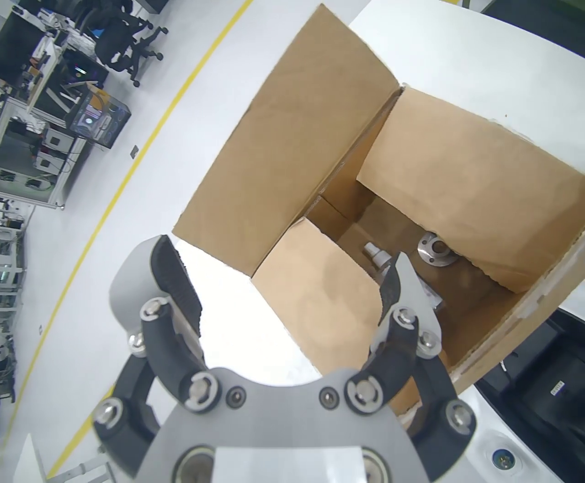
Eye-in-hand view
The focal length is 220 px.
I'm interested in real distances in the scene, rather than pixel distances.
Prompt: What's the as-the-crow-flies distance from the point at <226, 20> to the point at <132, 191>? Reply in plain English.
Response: roughly 1.67 meters

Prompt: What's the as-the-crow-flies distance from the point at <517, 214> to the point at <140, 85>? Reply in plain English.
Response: roughly 3.12 meters

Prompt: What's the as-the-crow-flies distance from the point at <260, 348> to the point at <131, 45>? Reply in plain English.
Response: roughly 3.21 meters

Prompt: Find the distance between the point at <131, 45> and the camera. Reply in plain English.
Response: 2.08 meters, roughly.

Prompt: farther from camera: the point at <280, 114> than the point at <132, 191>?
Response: no

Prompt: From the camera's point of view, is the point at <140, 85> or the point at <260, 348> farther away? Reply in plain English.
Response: The farther one is the point at <140, 85>.

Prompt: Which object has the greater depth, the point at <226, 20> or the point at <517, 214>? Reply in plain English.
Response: That would be the point at <226, 20>.

